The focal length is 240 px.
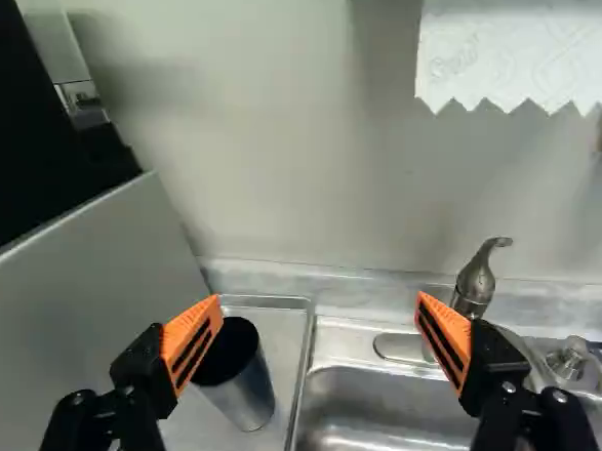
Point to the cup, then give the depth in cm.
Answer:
(251, 393), 28.9 cm

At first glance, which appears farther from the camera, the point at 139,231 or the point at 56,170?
the point at 139,231

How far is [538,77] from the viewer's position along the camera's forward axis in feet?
0.45

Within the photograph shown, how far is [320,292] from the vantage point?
1.679ft

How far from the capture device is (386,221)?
0.43 m

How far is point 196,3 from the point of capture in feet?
1.07

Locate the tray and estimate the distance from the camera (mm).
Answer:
[286,331], 485 mm

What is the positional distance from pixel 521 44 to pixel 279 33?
27.6cm

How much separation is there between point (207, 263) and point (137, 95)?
1.062 feet

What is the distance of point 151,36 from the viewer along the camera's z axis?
35.8 centimetres

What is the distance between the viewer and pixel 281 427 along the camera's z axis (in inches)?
13.46

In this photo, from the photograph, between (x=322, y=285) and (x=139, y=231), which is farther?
(x=322, y=285)

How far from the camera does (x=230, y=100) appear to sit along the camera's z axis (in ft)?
1.24

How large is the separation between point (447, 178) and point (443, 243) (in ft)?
0.40

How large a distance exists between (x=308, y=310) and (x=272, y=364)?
128 millimetres

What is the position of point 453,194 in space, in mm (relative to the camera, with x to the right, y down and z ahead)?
(241, -49, 375)

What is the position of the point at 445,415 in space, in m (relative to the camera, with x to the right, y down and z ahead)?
(0.270, 0.356, 0.413)

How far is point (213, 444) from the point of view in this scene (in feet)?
1.10

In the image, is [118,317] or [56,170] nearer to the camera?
[56,170]
